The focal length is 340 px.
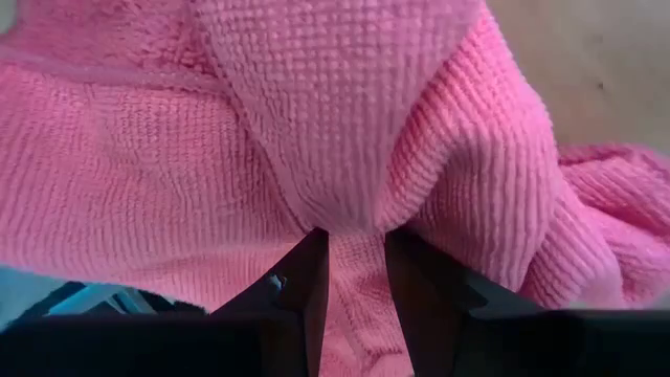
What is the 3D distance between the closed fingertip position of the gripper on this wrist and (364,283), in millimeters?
14

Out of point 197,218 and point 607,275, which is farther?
point 197,218

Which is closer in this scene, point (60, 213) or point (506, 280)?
point (506, 280)

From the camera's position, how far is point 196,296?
0.399 feet

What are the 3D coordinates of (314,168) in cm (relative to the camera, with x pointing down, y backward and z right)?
(-0.5, -8.4, -0.4)

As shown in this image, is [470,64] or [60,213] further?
[60,213]

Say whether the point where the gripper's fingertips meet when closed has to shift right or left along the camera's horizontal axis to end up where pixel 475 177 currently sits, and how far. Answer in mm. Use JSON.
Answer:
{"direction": "right", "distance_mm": 21}

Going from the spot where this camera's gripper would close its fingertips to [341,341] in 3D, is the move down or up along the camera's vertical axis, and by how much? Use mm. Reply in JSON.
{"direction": "down", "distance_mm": 39}

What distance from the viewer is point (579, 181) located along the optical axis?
86mm

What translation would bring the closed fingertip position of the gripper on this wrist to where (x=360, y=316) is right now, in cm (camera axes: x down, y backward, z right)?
(2.7, -0.9, -0.1)

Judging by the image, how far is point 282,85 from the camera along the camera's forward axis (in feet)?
0.245

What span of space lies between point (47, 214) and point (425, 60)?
11.2cm

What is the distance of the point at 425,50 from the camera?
68 millimetres

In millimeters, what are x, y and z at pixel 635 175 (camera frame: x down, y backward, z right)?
(-3, -82, 74)

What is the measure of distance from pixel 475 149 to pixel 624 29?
40mm

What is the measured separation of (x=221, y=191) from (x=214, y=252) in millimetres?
26

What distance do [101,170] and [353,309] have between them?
90 millimetres

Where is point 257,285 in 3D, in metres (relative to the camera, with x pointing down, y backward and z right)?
(0.019, -0.068, -0.015)

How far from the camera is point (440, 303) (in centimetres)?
6.8

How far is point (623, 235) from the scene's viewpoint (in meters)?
0.084

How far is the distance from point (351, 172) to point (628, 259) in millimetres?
72

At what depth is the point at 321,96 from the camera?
74mm

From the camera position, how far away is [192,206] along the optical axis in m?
0.099

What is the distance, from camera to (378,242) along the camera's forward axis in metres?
0.102
